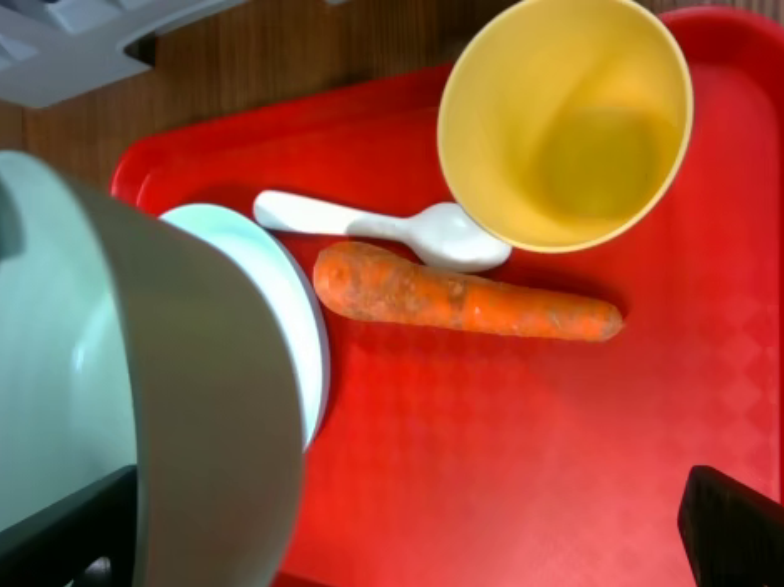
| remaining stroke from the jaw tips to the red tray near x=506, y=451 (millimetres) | 137 |
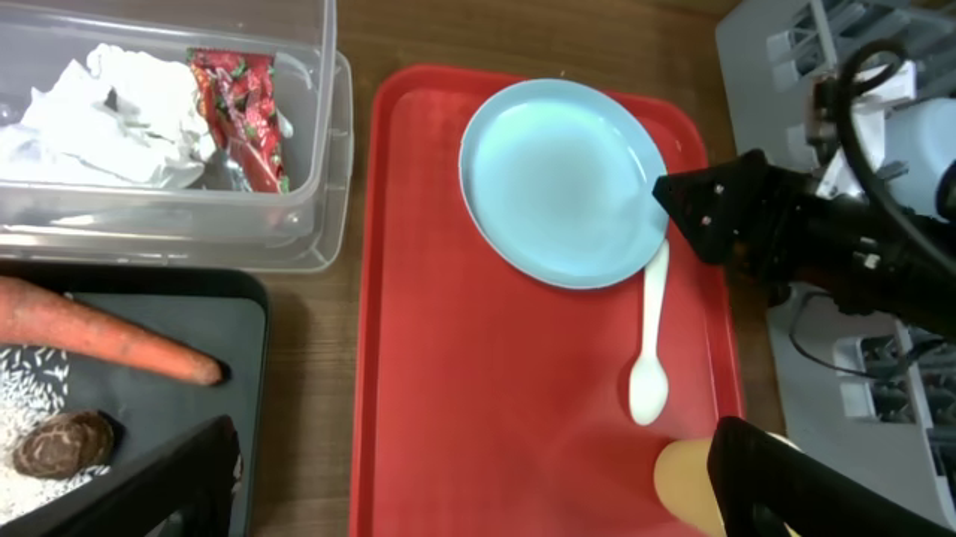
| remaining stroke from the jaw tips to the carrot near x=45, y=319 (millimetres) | 162 |
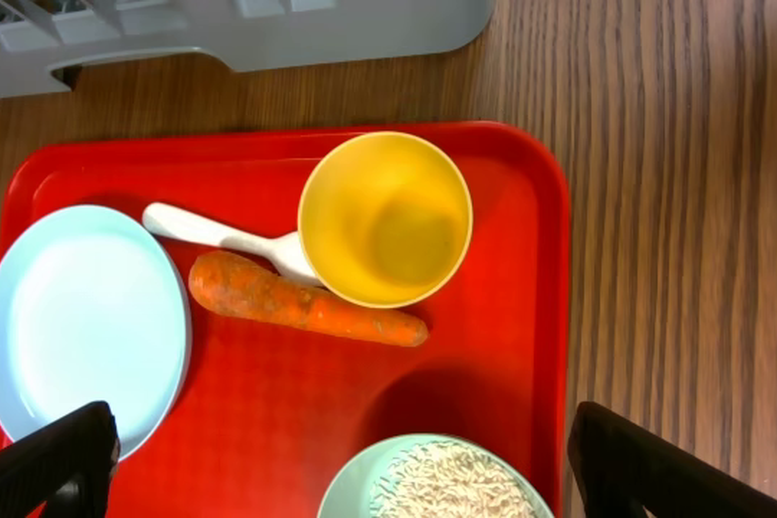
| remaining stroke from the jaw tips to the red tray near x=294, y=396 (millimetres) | 155 |
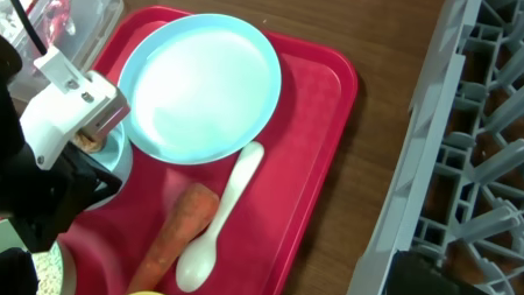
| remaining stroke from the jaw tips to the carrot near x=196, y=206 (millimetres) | 209 |
